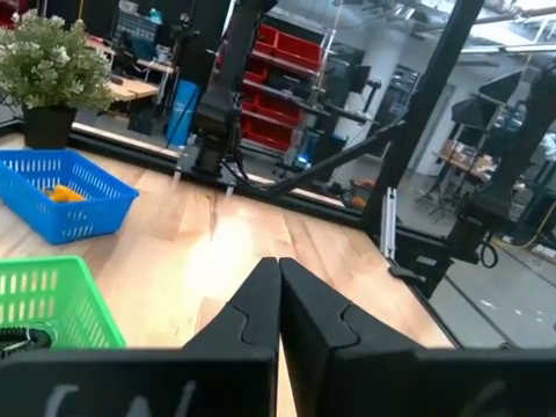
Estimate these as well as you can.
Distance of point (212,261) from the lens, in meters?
0.482 meters.

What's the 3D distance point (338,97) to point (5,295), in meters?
I get 4.602 meters.

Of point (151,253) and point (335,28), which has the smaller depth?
Point (151,253) is nearer.

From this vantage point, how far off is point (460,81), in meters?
It's roughly 4.982 meters from the lens.

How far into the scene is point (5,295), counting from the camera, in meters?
0.264 meters, roughly.

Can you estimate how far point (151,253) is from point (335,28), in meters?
Estimated: 4.724 meters.

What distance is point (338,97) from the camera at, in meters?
About 4.555 meters from the camera.

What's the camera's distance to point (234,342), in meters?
Somewhere near 0.060 meters.

